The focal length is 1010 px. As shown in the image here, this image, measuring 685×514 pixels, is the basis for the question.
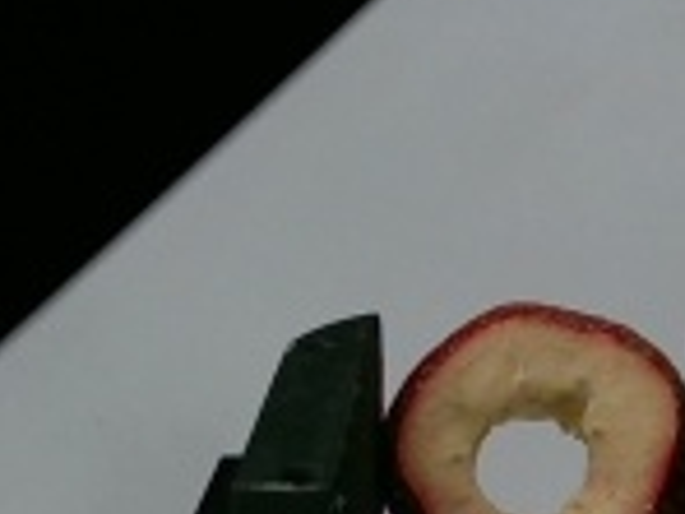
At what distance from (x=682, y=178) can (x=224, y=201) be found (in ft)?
0.776

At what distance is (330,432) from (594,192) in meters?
0.290

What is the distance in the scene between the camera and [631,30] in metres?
0.420

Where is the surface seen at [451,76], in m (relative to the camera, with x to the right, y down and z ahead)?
(0.052, -0.083, 0.472)

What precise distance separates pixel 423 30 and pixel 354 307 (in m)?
0.205

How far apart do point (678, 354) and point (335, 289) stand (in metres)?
0.151

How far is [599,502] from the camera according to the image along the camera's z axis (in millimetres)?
78

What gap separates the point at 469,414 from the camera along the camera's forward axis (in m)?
0.082

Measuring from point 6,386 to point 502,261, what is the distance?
0.803 feet

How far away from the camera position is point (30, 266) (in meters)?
1.109

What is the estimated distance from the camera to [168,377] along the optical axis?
0.406m

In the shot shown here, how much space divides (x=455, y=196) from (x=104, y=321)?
17.5cm

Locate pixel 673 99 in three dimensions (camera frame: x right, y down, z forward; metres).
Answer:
(0.123, -0.059, 0.368)

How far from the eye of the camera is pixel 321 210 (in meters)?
0.440

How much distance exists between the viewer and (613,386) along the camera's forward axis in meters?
0.080

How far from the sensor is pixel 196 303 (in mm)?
438

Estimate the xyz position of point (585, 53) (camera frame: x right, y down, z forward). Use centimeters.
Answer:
(10.4, -8.6, 42.6)

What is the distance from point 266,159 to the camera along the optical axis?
19.87 inches
